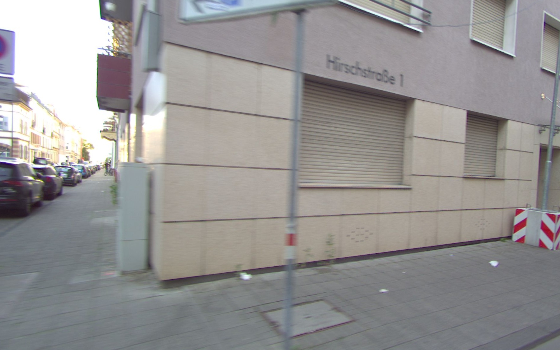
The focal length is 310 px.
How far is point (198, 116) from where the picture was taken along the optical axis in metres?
3.86

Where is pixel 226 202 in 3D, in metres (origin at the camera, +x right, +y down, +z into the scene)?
(-0.69, 0.35, 4.07)

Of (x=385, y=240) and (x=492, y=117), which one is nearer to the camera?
(x=385, y=240)

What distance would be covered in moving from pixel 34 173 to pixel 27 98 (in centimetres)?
860

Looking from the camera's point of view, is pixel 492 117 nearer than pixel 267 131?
No

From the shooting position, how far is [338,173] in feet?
17.2

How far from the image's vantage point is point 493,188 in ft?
23.2

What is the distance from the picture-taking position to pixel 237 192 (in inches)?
163

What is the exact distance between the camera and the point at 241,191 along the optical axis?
4.19 metres

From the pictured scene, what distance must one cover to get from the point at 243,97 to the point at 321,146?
5.03 ft

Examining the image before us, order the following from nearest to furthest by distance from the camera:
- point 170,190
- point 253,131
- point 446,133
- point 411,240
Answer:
1. point 170,190
2. point 253,131
3. point 411,240
4. point 446,133

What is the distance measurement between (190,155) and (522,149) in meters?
8.15

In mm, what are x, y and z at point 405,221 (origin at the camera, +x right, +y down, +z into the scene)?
(2325, 832, 5698)

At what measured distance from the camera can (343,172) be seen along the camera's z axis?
17.3 feet

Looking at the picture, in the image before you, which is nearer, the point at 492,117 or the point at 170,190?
the point at 170,190

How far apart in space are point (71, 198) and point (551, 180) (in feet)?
57.8

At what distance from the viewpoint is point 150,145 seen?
4.56 m

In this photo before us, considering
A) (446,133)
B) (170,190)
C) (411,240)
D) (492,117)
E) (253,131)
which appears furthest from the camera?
(492,117)

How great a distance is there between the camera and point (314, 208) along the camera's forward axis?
4.70 meters

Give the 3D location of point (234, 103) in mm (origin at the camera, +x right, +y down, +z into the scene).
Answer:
(-579, -876, 4068)

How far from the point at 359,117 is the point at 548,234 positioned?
5.14m

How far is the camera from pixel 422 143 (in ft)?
19.2

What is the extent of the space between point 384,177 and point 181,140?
3741 mm
